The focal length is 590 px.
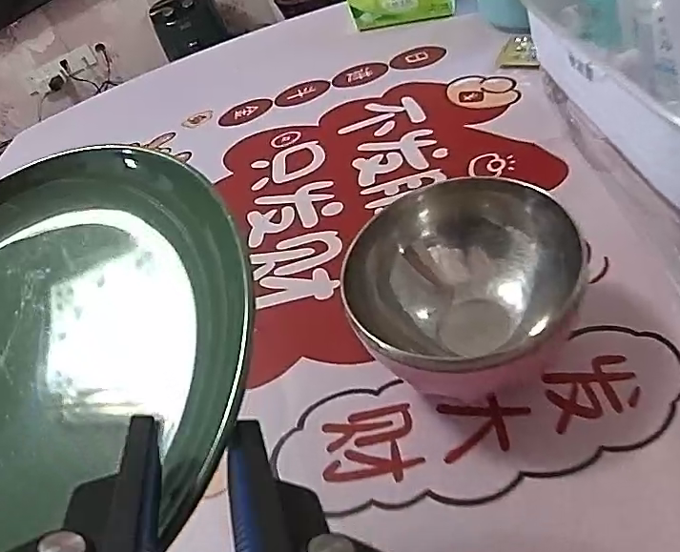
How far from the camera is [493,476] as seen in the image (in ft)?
0.852

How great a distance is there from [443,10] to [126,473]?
0.712 m

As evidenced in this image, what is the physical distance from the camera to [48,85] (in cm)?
199.2

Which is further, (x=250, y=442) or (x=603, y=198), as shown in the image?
(x=603, y=198)

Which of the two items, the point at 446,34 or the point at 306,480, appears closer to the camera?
the point at 306,480

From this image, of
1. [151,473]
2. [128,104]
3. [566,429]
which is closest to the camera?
[151,473]

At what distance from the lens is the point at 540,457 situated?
26.0 centimetres

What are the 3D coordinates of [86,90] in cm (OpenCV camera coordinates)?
(-99.0, -76.4, 210.7)

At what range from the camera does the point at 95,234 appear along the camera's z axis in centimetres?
17.8

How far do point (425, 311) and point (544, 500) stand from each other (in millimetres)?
113

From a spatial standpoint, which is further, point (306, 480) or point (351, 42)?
point (351, 42)

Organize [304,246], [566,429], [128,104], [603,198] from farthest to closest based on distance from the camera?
[128,104], [304,246], [603,198], [566,429]

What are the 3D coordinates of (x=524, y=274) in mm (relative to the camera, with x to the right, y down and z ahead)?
(93, -1, 284)

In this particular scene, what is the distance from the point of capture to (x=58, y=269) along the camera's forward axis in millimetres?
176

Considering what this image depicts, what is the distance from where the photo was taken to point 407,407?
302mm

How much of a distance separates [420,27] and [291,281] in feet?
1.449

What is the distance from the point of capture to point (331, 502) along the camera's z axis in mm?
272

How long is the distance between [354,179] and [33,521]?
0.386m

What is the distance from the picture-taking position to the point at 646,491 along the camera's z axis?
0.229m

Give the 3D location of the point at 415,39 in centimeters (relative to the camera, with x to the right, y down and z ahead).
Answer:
(10.1, -27.8, 65.7)

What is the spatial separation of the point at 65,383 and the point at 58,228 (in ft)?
0.204

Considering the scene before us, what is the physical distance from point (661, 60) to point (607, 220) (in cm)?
13.0

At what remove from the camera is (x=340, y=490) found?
0.907ft
